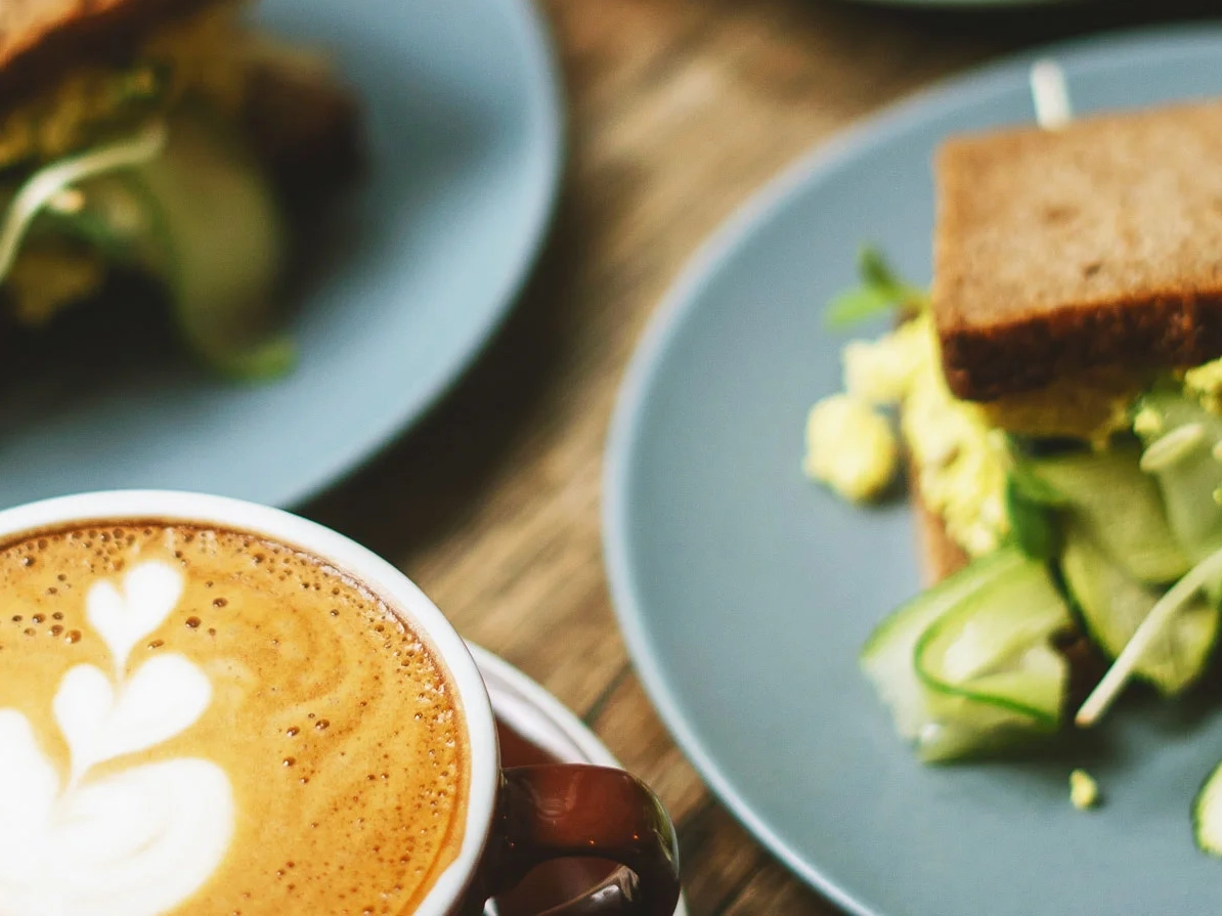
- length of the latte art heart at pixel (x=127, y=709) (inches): 0.7
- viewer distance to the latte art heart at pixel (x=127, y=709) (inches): 13.2
